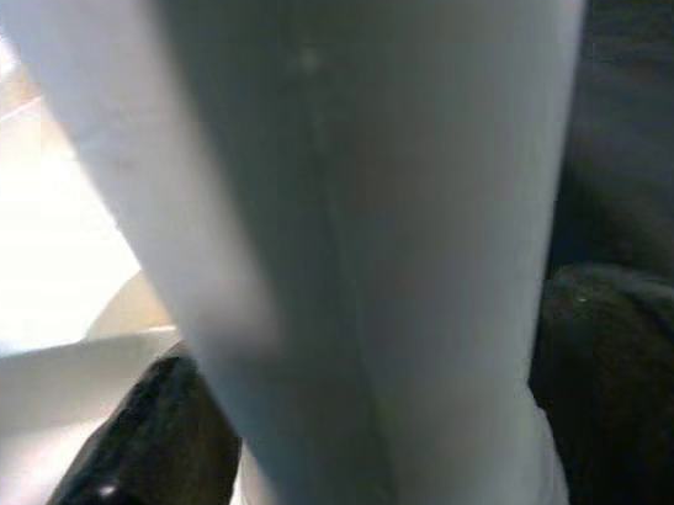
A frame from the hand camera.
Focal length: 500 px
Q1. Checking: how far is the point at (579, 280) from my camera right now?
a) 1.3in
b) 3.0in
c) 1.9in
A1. b)

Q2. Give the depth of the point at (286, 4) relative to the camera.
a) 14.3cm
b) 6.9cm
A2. b)

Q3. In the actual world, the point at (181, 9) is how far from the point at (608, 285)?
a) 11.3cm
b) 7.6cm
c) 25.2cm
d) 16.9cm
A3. b)

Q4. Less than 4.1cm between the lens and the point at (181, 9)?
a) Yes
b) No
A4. b)

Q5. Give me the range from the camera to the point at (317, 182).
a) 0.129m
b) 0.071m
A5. b)

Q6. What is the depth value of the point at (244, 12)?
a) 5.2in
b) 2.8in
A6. b)

